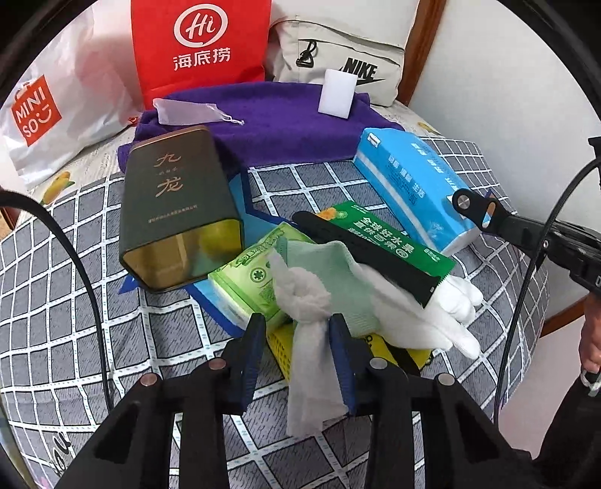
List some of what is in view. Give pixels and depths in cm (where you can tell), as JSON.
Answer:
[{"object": "black strap", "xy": [361, 256], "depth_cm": 16.4}, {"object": "clear pouch", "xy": [184, 113]}, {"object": "white sponge", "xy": [336, 96], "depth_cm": 29.0}, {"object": "dark green tin", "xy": [173, 203], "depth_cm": 11.9}, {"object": "purple towel", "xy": [271, 117], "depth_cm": 29.3}, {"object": "Nike bag", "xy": [338, 56]}]

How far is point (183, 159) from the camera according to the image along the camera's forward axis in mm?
140

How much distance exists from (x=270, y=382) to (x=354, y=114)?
0.402 m

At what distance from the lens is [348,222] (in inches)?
7.93

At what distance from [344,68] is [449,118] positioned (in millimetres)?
406

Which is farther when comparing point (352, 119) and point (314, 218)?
point (352, 119)

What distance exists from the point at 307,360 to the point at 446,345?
0.307 feet

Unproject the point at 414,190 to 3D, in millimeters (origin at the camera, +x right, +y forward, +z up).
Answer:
(111, 188, 66)

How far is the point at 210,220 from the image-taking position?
119 millimetres

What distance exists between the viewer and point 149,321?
13.4cm

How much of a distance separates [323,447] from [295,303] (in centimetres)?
10.2

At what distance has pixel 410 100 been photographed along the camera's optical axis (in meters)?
0.570

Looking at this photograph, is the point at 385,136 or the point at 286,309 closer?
the point at 286,309

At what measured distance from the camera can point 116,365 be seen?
0.114m

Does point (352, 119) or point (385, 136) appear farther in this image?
point (352, 119)

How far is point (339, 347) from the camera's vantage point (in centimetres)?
9.4

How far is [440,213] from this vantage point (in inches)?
6.64

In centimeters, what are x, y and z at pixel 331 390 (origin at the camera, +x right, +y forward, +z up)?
(1.8, 10.8, -6.8)
